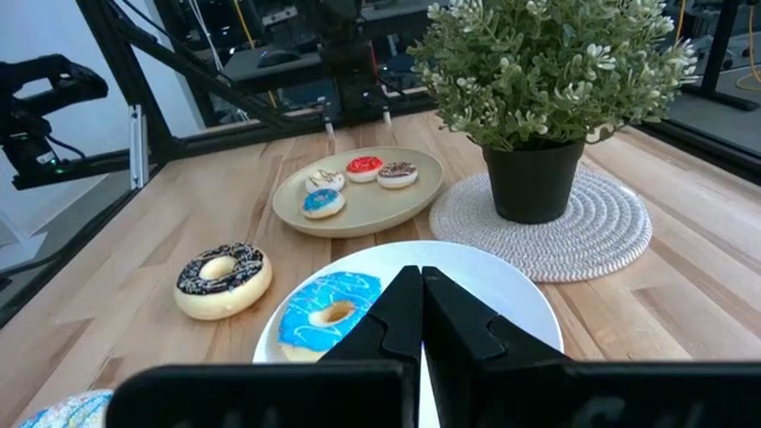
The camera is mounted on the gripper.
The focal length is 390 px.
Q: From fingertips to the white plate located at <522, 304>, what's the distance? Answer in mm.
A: ~176 millimetres.
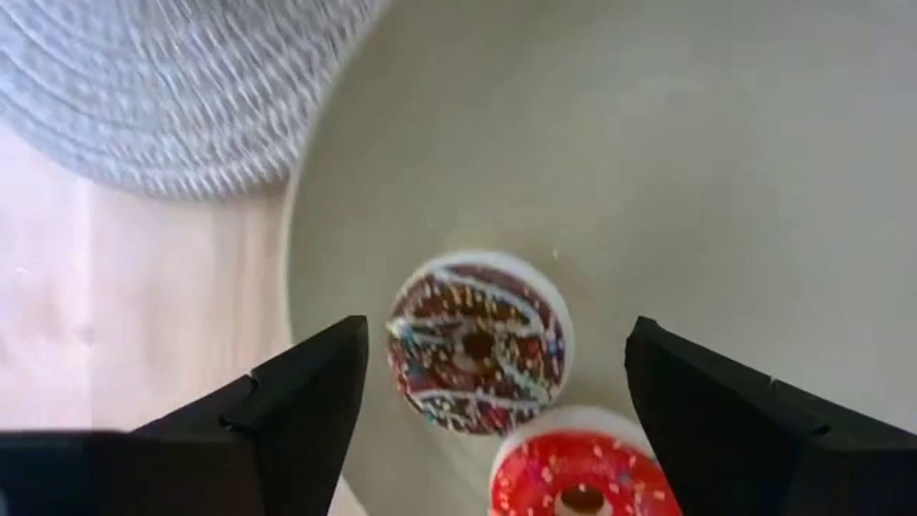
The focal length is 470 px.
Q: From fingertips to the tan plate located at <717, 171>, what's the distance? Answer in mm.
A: ~69 millimetres.
